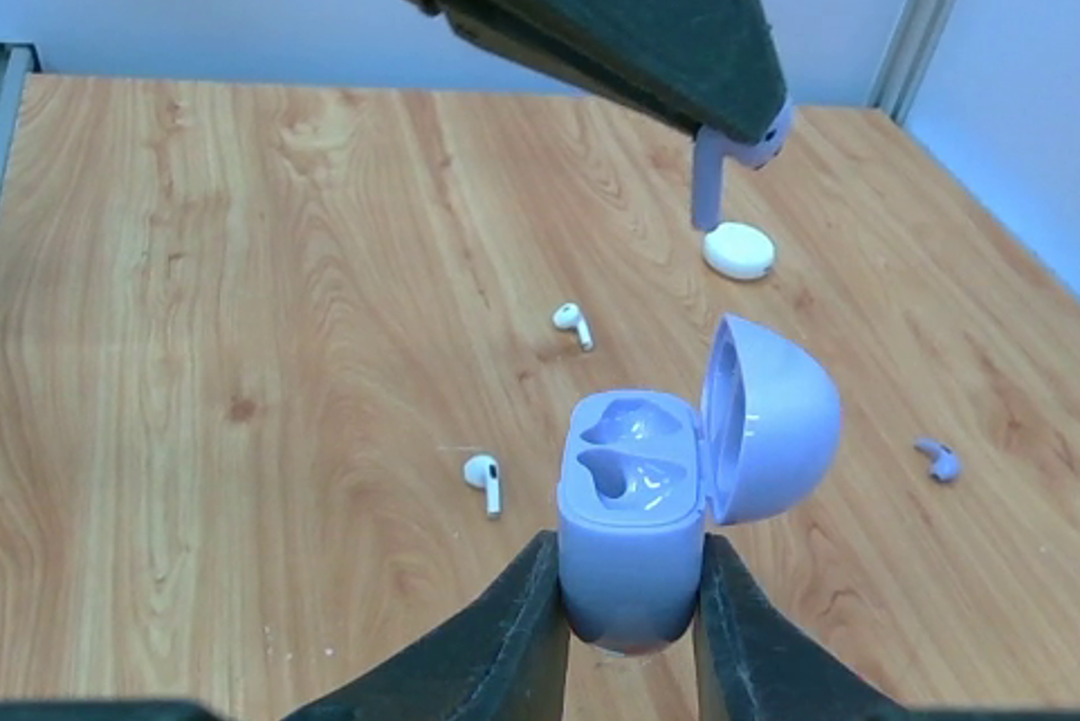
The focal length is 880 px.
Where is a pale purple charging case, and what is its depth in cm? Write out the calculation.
Position in the image: (650, 463)
Edge pixels: (561, 594), (791, 342)
Span in the image = √((791 − 561)² + (594 − 342)²) = 341 px
True span ≈ 4.8 cm
Depth = focal length × true span ÷ span in the image = 880 × 4.8 ÷ 341 = 12.4 cm
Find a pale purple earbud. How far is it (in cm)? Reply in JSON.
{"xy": [710, 144], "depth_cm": 17.0}
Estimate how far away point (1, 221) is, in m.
0.476
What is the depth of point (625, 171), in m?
0.665
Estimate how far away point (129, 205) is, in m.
0.509
